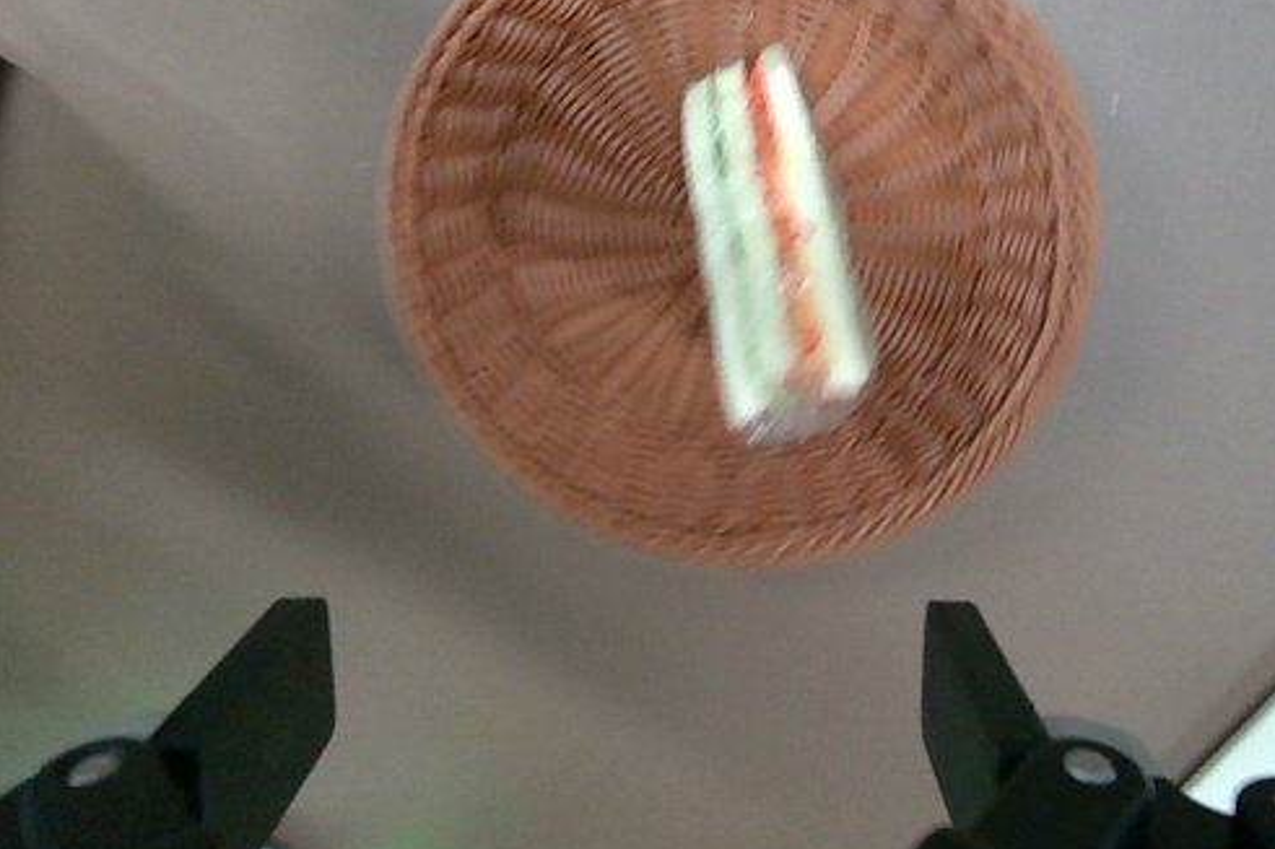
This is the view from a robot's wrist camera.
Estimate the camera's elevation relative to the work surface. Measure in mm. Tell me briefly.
It's 454 millimeters up.
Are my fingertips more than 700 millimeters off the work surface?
No
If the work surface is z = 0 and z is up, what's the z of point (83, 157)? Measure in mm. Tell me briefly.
Its height is 0 millimeters.
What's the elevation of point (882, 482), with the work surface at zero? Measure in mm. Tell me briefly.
Its height is 44 millimeters.
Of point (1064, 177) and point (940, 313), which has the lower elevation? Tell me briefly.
Point (940, 313) is lower.
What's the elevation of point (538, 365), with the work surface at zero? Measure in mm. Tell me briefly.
It's 22 millimeters up.
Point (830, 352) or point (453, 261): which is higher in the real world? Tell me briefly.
Point (830, 352) is higher.
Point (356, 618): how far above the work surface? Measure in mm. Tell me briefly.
It's 0 millimeters up.
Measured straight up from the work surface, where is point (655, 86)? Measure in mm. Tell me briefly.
It's 16 millimeters up.
